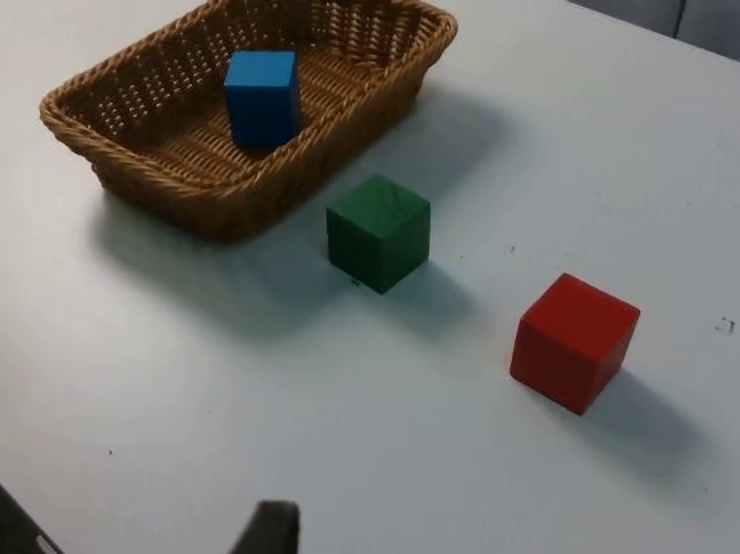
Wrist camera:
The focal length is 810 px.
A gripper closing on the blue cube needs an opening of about 6 cm.
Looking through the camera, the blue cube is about 61 cm away.
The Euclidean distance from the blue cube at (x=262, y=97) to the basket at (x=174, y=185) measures 13 cm.
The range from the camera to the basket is 52 cm.
